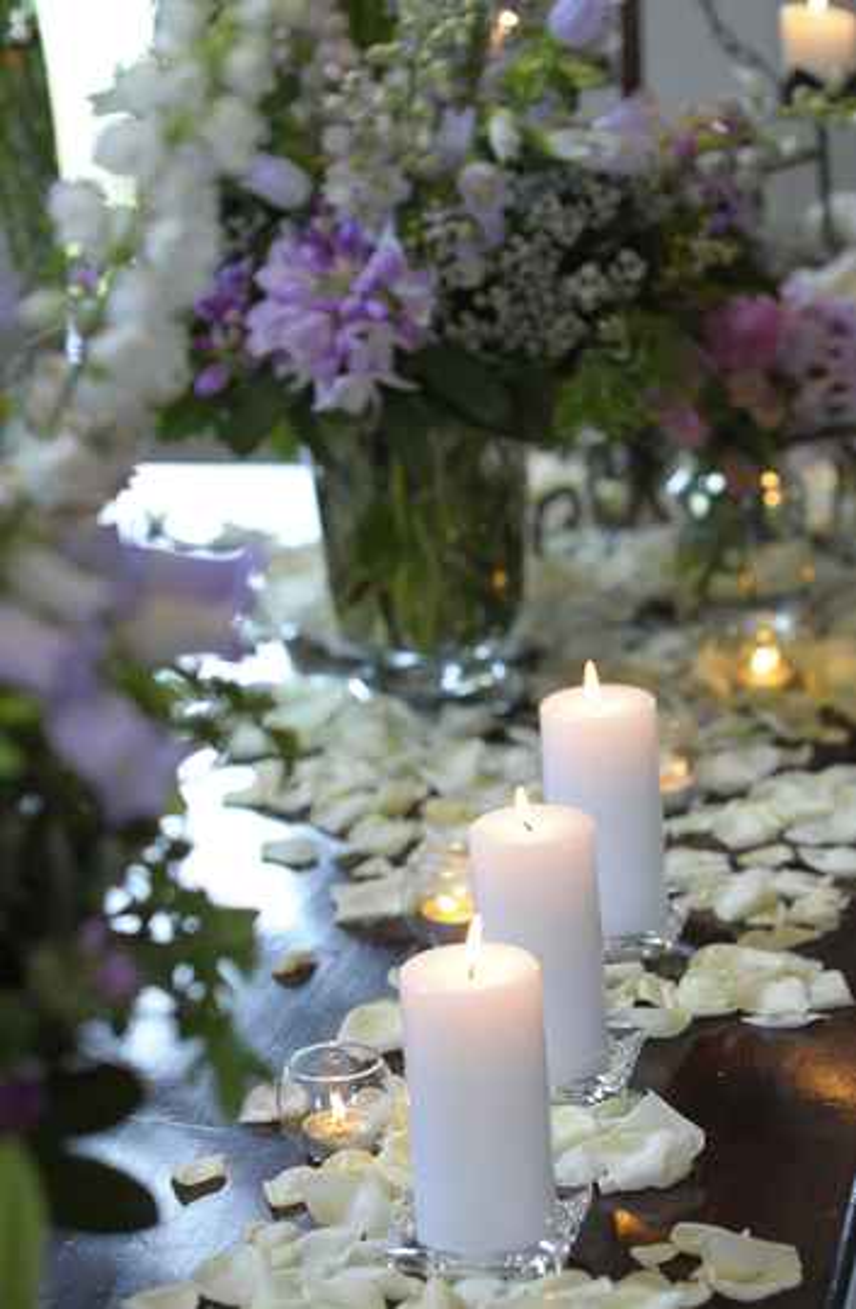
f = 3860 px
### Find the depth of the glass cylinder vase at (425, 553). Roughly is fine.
273 cm

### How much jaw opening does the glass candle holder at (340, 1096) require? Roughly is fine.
6 cm

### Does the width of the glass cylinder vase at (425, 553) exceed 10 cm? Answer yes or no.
Yes

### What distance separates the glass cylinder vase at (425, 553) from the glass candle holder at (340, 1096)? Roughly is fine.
80 cm

